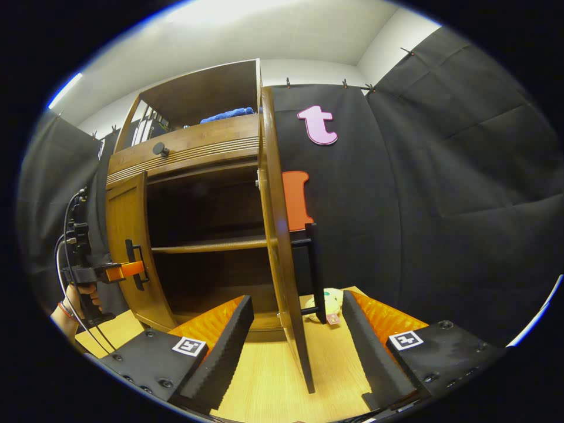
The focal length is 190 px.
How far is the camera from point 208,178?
0.55 meters

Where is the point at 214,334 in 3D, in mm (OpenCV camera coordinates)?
(-39, 77, 79)

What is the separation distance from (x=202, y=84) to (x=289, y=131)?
0.55 m

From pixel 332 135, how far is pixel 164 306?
1.11 m

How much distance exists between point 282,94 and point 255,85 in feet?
1.21

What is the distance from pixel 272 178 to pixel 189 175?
40.8cm

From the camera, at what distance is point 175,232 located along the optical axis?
0.82 m

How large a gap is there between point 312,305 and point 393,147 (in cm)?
102.3

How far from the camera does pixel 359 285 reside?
888 millimetres

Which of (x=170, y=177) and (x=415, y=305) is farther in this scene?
(x=415, y=305)

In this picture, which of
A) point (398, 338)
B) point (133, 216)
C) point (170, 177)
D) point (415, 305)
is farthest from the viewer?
point (415, 305)

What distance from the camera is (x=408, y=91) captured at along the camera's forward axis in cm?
67.2

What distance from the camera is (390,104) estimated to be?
0.85m

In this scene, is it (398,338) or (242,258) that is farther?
(242,258)

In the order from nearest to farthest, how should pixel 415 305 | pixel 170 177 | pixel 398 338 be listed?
pixel 398 338 < pixel 170 177 < pixel 415 305

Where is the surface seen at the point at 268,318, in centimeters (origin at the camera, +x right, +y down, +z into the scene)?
(-5.3, 41.9, 55.2)

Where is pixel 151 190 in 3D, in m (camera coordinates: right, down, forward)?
(-0.462, -0.089, 0.548)

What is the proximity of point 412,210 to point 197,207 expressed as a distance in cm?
108.8

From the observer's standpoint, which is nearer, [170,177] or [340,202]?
[170,177]

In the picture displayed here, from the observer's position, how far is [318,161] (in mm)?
936

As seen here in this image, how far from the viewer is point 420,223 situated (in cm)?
76.0

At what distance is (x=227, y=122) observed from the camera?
47.2 cm

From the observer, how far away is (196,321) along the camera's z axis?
9.2 cm
